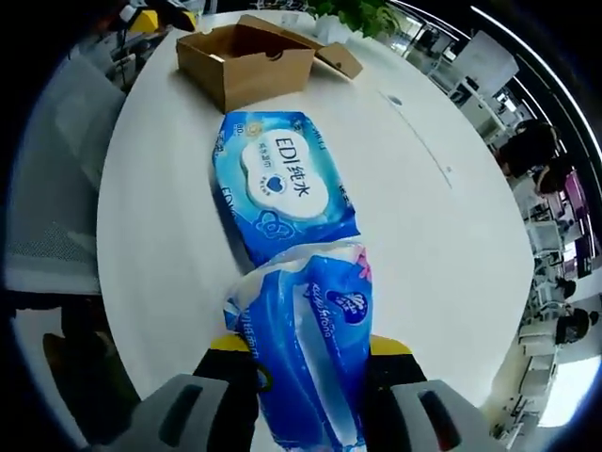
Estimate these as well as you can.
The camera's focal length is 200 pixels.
Query: The surface at (x=311, y=298) or the surface at (x=312, y=225), which one's closer?
Result: The surface at (x=311, y=298) is the nearer one.
Query: Depth order question: does the surface at (x=366, y=354) come after the surface at (x=395, y=158) going away from the camera?
Result: no
Query: What is the depth value of the surface at (x=200, y=189)?
Result: That's 189 millimetres.
